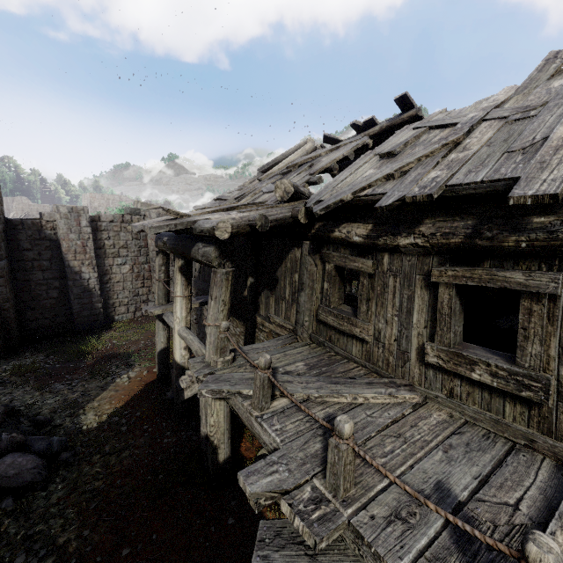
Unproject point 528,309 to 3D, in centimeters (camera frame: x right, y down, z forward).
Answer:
(281, 32, 321)

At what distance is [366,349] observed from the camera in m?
5.19

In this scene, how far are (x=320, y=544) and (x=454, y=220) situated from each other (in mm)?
3949

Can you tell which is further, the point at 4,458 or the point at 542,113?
the point at 4,458

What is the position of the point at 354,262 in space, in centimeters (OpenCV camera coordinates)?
(137, -35, 525)

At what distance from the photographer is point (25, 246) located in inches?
508

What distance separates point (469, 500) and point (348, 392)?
177cm

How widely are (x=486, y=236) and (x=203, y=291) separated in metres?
10.2

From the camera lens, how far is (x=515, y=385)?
10.9 feet

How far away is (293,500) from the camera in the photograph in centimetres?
273

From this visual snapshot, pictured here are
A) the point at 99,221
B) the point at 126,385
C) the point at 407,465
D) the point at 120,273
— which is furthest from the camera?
the point at 120,273

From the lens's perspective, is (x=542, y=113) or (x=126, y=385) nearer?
(x=542, y=113)

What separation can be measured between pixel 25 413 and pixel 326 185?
10.2m

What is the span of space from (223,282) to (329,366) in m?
2.51

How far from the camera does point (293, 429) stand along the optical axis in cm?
365

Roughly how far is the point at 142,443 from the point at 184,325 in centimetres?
290

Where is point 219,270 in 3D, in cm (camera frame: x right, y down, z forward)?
(-114, -20, 517)

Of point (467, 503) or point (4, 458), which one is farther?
point (4, 458)

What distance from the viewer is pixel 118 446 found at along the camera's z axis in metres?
6.69

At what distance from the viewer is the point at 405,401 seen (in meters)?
4.09

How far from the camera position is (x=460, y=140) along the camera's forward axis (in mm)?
4340

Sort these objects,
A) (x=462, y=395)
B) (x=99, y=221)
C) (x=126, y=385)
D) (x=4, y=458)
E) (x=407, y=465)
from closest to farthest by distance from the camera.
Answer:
(x=407, y=465) → (x=462, y=395) → (x=4, y=458) → (x=126, y=385) → (x=99, y=221)

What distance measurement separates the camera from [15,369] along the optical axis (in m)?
10.4
